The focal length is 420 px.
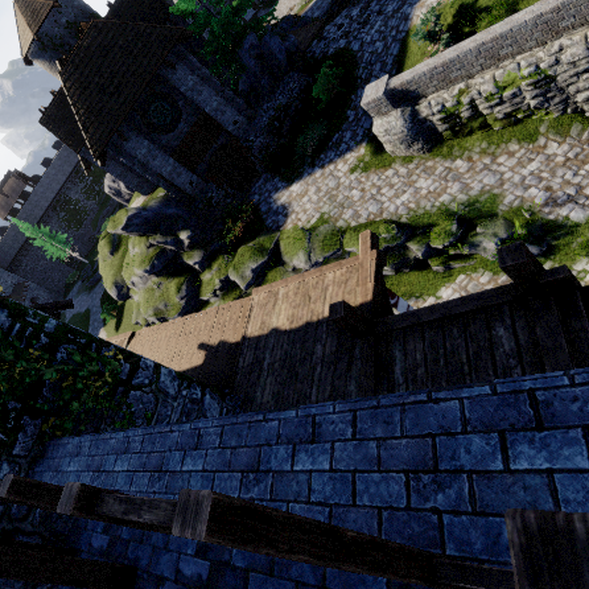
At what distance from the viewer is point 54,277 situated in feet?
196

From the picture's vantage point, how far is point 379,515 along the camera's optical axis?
2.72 m

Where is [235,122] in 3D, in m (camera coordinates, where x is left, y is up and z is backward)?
(3.03, 8.75, -20.57)

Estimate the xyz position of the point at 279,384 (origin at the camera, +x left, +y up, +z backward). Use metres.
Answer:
(0.40, -2.01, -9.74)

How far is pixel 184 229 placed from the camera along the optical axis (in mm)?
20770

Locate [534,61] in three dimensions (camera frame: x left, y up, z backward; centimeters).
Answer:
(-687, 682, -1275)

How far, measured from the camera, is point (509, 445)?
7.98 ft

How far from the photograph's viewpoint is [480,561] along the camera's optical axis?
230 centimetres

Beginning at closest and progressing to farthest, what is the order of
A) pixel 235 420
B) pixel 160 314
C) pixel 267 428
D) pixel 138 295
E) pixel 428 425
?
pixel 428 425 < pixel 267 428 < pixel 235 420 < pixel 160 314 < pixel 138 295

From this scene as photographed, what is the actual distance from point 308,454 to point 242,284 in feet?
54.7

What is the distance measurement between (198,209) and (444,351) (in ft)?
56.2

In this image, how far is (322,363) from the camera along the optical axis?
9.14m

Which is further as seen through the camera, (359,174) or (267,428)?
(359,174)

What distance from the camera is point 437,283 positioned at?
15.5 m

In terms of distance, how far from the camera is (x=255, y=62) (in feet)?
65.8

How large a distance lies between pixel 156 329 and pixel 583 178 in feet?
48.3

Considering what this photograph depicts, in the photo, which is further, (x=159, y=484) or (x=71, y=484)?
(x=159, y=484)

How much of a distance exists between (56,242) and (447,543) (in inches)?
2291

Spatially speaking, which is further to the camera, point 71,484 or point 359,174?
point 359,174

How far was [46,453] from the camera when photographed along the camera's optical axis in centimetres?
693

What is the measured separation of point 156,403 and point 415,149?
13.2 meters

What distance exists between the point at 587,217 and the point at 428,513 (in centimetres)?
1307

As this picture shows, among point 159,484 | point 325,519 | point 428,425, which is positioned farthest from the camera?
point 159,484
